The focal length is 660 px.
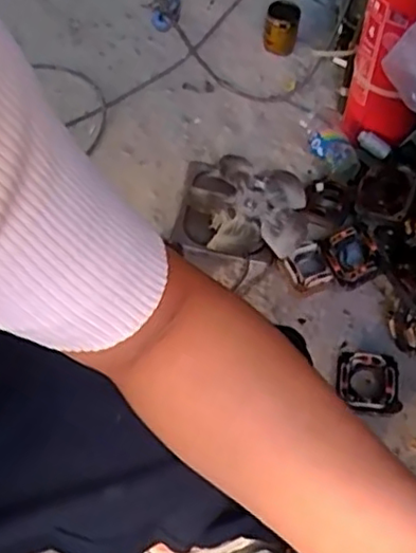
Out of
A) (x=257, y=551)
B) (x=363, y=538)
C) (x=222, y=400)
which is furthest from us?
(x=257, y=551)

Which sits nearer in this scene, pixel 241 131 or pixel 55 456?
pixel 55 456

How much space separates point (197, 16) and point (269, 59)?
196 mm

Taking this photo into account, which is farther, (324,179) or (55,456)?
(324,179)

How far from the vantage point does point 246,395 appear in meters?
0.333

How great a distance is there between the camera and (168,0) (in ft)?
4.340

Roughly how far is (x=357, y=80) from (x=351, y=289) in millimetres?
361

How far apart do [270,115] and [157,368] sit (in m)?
0.932

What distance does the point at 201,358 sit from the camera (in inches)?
13.58

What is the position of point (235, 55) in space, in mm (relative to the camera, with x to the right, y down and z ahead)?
(53, -428, 1242)

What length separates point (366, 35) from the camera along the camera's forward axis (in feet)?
3.204

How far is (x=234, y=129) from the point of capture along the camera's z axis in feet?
3.805

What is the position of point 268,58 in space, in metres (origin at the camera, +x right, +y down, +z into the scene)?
(0.117, -0.425, 1.249)

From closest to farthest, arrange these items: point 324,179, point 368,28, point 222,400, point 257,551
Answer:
point 222,400 < point 257,551 < point 368,28 < point 324,179

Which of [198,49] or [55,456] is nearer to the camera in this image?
[55,456]

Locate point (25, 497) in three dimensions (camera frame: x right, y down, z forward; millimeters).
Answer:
(-111, 134, 428)

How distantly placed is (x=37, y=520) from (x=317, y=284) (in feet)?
2.016

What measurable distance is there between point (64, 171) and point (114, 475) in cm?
20.5

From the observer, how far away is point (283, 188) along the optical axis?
100.5cm

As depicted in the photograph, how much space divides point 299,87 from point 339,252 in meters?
0.397

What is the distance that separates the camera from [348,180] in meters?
1.085

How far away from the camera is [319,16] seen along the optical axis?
1330mm

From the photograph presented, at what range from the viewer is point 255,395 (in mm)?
331
